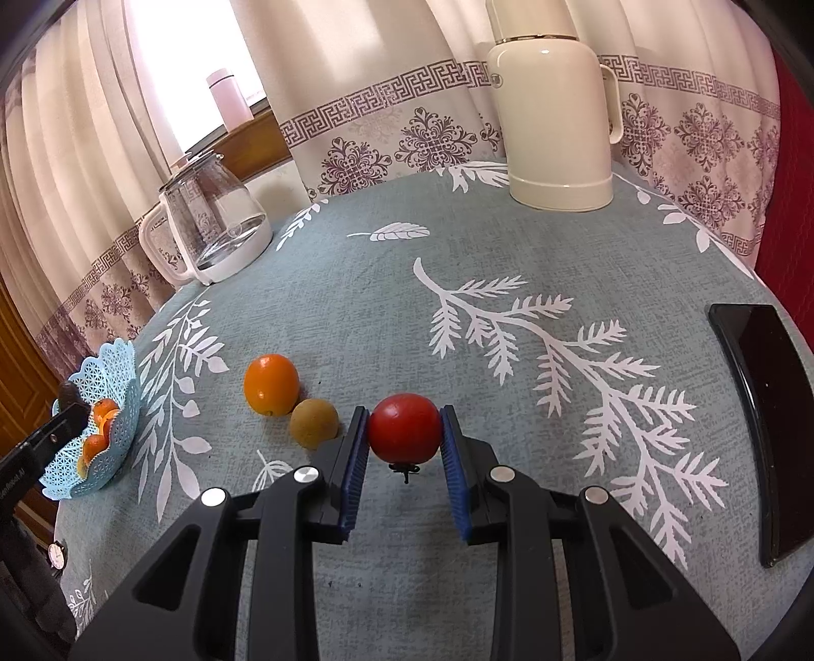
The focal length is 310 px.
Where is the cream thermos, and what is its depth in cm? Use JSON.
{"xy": [557, 110], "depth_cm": 20.6}
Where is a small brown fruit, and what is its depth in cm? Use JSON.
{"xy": [314, 423], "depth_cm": 15.4}
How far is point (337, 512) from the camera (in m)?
0.066
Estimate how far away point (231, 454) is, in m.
0.176
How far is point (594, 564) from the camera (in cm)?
4.3
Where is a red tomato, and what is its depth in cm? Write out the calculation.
Pixel: (405, 428)
Edge pixels: (377, 403), (433, 456)
Span in the image = sqrt((433 - 377)^2 + (456 - 403)^2) = 77 px
True span: about 2.8 cm
Depth = focal length * true span / span in the image = 310 * 2.8 / 77 = 11.3 cm
